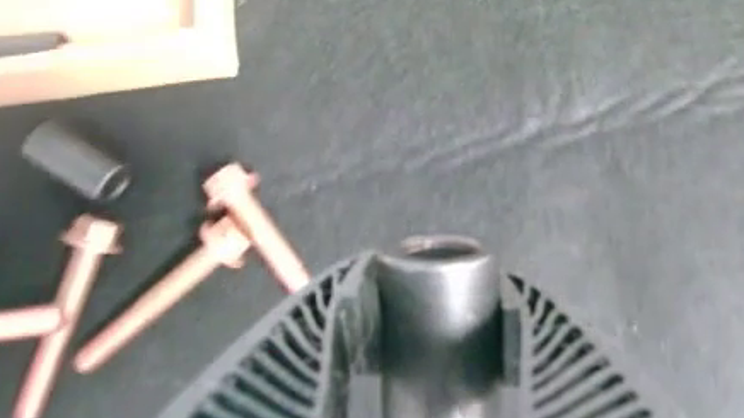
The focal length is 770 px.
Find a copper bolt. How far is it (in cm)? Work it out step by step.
Position in the image: (226, 244)
Edges: (103, 364), (239, 229)
Size in pixels = sqrt((239 - 103)**2 + (364 - 229)**2) = 192 px
Physical size ~ 7.3 cm
Depth = focal length * physical size / size in pixels = 770 * 7.3 / 192 = 29.3 cm
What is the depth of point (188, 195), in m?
0.301
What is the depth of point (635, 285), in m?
0.289
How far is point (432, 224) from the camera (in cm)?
29.6
